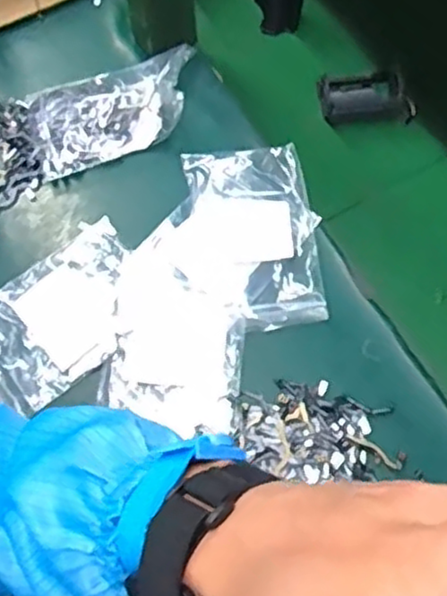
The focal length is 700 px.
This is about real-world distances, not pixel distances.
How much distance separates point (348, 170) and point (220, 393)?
8.44 inches

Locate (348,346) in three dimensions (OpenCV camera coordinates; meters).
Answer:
(0.089, 0.034, 0.498)

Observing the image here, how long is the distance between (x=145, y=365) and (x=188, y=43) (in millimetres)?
281

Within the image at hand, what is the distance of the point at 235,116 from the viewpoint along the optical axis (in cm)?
59.7

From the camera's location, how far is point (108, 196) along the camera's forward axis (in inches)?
22.22

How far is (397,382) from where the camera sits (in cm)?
48.7

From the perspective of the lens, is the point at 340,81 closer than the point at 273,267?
No

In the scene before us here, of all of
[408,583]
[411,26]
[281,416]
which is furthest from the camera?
[411,26]

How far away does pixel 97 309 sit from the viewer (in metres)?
0.521

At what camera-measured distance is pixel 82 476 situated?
302mm

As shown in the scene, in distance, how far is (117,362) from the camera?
50.8 cm

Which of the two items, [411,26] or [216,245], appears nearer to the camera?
[216,245]

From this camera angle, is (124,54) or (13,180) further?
(124,54)

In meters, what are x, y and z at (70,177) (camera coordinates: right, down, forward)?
(-0.124, -0.099, 0.573)

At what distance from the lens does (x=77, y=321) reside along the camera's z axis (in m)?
0.519

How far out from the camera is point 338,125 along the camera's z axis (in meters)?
0.585

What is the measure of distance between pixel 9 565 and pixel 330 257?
0.998 ft

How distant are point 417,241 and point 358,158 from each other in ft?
0.291

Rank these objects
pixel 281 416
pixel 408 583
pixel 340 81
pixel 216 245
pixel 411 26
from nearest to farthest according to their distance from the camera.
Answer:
pixel 408 583, pixel 281 416, pixel 216 245, pixel 340 81, pixel 411 26

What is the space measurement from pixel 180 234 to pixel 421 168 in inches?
8.26

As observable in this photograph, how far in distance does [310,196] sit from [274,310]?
0.340 feet

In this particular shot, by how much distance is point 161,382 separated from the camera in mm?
502

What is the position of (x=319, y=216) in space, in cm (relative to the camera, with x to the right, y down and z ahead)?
(7.5, -6.4, 54.6)
